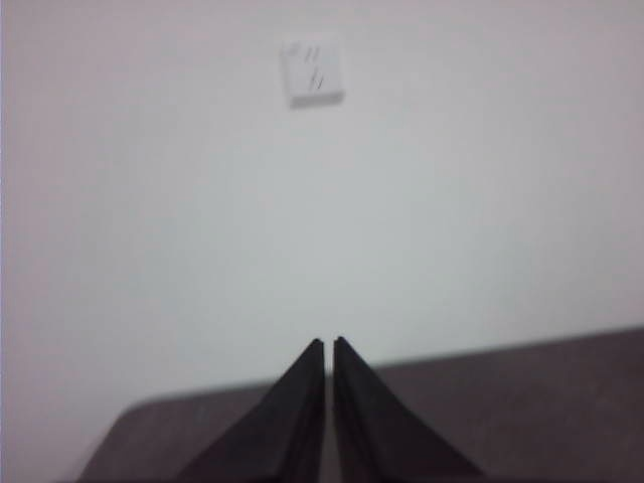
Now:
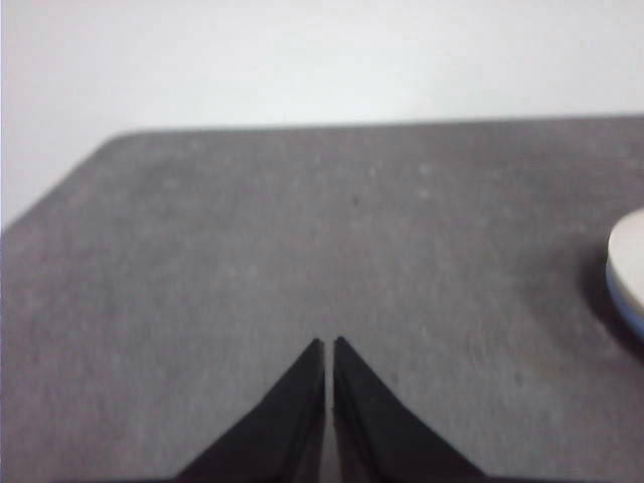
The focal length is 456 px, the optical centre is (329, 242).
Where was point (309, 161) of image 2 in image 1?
hidden
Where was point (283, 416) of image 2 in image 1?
on the gripper
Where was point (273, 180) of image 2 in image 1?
hidden
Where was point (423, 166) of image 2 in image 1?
hidden
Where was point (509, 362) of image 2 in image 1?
out of view
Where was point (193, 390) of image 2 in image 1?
out of view
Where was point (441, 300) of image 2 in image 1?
out of view
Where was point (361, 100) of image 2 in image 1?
hidden
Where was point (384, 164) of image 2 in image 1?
hidden
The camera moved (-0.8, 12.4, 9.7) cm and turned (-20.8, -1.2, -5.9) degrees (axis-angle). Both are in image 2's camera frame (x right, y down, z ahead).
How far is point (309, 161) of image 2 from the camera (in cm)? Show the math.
In image 1: hidden, so can't triangulate
Depth ≈ 58.2 cm
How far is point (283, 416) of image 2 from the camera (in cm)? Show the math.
In image 1: it moves with the camera, so can't triangulate
Depth ≈ 8.3 cm
